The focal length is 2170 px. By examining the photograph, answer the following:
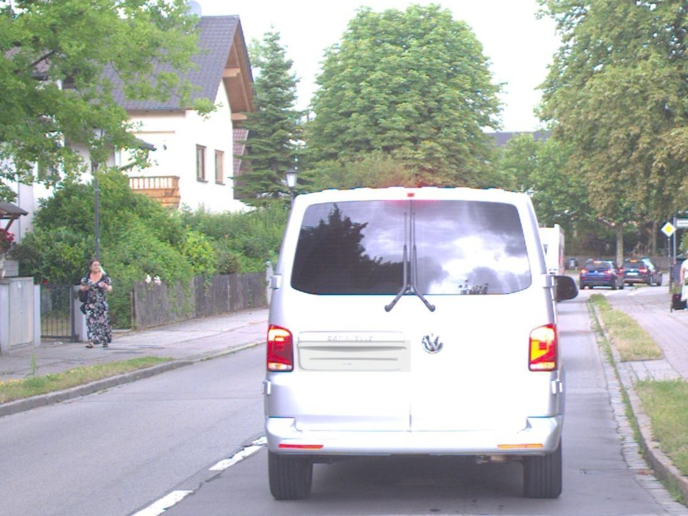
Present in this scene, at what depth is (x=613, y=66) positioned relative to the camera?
217 feet

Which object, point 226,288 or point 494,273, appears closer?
point 494,273

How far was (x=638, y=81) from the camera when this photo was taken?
61.2 m

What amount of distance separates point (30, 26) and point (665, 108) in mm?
34069

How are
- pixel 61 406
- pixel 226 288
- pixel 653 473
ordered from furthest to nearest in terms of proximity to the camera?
1. pixel 226 288
2. pixel 61 406
3. pixel 653 473

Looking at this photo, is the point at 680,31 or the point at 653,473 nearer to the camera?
the point at 653,473

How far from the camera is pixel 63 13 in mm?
30384

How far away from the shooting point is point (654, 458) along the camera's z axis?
16.9 metres

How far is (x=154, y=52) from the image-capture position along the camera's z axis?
33.5 metres

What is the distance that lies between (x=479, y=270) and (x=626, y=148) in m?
52.4

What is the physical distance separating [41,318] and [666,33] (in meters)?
31.0

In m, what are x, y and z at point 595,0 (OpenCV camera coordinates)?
(7.74, -7.88, 66.72)

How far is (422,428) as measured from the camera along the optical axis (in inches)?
500

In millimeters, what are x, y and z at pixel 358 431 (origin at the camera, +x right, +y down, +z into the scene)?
(82, 1008, 12752)

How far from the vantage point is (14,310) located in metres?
35.0

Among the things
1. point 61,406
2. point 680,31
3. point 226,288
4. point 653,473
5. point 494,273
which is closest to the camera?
point 494,273

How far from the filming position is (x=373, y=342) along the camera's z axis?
12.7 meters

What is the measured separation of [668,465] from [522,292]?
3.94m

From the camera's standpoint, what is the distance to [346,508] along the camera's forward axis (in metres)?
13.1

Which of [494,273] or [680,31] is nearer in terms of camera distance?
[494,273]

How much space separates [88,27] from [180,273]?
18.2m

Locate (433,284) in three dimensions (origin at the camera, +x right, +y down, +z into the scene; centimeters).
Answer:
(52, 15, 1274)

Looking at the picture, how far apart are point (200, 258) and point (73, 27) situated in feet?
65.6
